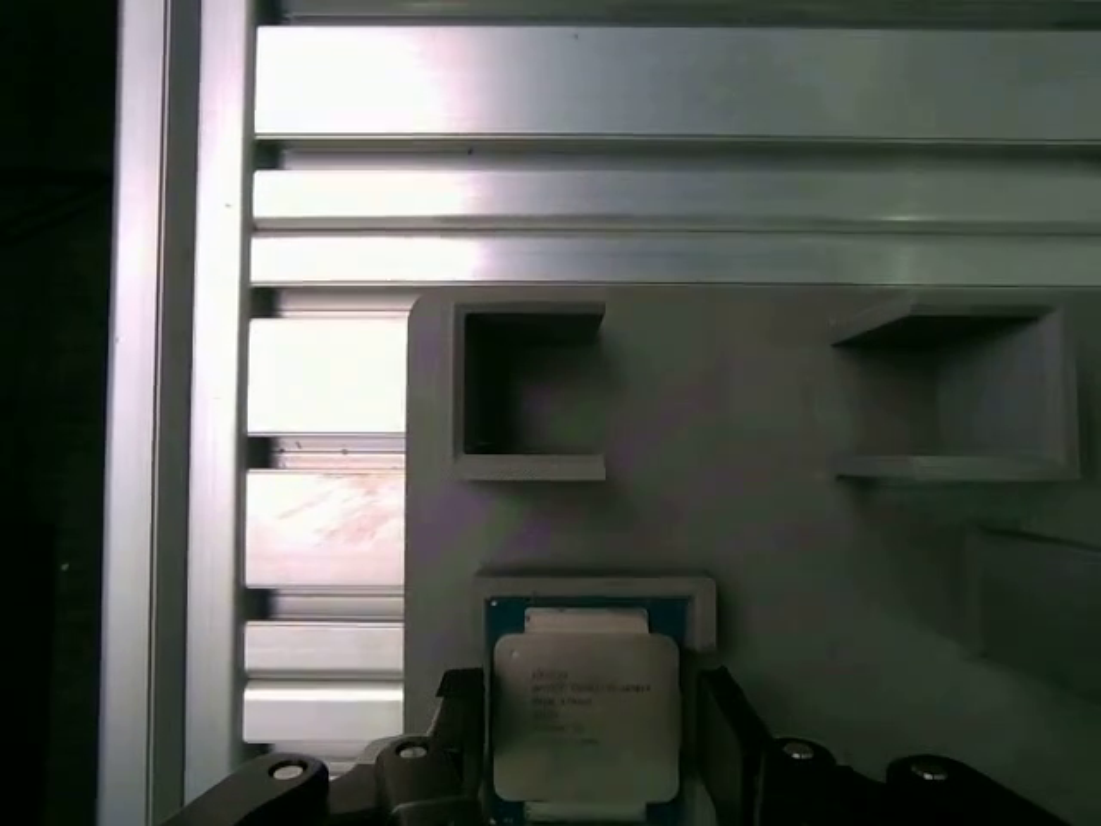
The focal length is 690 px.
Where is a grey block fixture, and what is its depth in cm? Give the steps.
Pixel: (965, 394)
Edges: (850, 388), (1076, 388)
Apparent size = 1076 - 850 = 226 px
True size: about 4.8 cm
Depth = focal length * true size / apparent size = 690 * 4.8 / 226 = 14.7 cm
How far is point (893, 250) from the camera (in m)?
0.18
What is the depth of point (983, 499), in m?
0.17
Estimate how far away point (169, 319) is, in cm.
18.0
